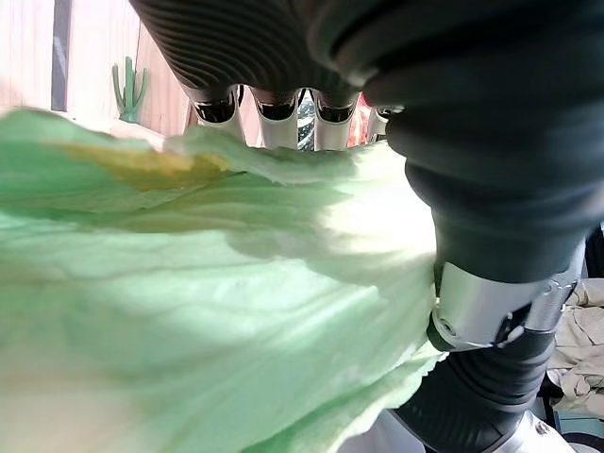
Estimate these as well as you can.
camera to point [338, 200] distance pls about 13.3 cm
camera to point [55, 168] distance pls about 9.8 cm
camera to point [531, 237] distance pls about 6.3 cm
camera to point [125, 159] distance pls about 10.5 cm
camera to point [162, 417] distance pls about 8.3 cm
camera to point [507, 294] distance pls about 7.9 cm
